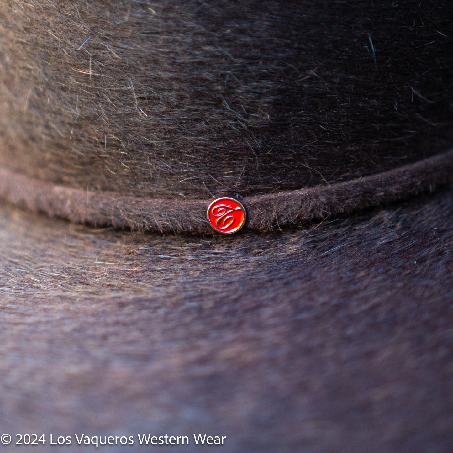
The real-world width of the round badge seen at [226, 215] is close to 0.010 m.
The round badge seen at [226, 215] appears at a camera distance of 0.127 m.
